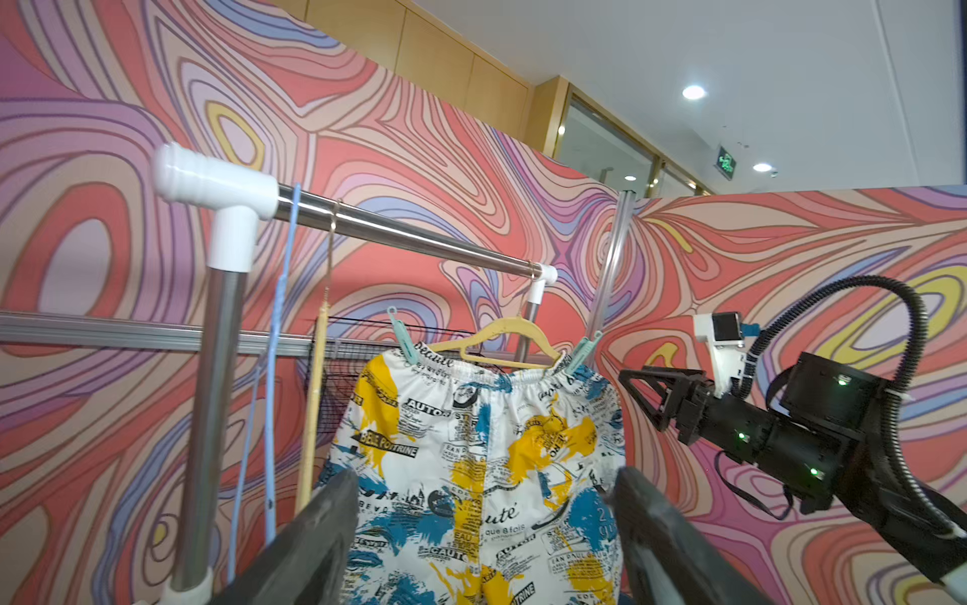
(1) What is the lateral distance, with direction, from the gripper tips to the mint clothespin located at <408, 349>, in centimetres?
Solution: Around 10.6 centimeters left.
(2) How far left or right should I steer the arm to line up with the mint-green clothespin located at <585, 347>, in centimetres?
Solution: Approximately 15.2 centimeters right.
(3) Along the gripper's axis, how far is the mint clothespin located at <408, 349> ahead of the jaws, in centimetres?
Solution: 32.1 centimeters in the pointing direction.
(4) Work out how far the gripper fingertips are from the shorts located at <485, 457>. Use centimetres.
Solution: The gap is 44.0 centimeters.
(5) How far ahead of the fingertips, along the gripper's axis, is the mint-green clothespin located at <585, 347>, in centimetres?
Solution: Looks like 36.1 centimeters.
